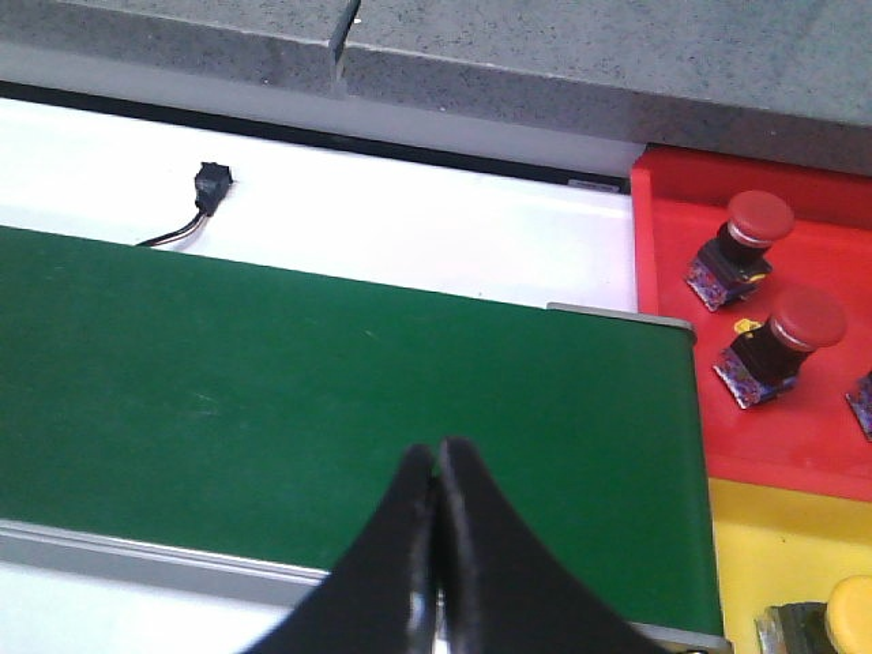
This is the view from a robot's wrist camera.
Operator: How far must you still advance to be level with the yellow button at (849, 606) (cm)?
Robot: Around 11.0 centimeters to go.
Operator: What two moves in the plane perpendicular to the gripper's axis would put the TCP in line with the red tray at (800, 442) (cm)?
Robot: Aligning the claw with the red tray at (800, 442) in the end effector's frame takes 20.7 centimeters to the right and 13.6 centimeters down.
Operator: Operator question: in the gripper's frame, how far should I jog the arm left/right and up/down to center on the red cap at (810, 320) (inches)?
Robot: The in-plane displacement from the gripper axis to the red cap at (810, 320) amounts to 7.5 inches to the right and 2.2 inches down.
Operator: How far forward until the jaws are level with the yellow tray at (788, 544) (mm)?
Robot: 193 millimeters ahead.
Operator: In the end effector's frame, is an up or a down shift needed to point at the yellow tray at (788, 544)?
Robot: In the gripper frame, pointing straight at the yellow tray at (788, 544) requires the gripper to move down.
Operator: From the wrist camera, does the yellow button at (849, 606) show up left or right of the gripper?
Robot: Right.
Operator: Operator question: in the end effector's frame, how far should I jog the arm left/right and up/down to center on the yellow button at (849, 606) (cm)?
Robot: Go 16.0 centimeters to the right and 13.0 centimeters down.
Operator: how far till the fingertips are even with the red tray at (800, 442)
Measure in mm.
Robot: Around 242 millimeters to go.
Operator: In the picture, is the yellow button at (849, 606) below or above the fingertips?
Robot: In the picture, the yellow button at (849, 606) is below the fingertips.
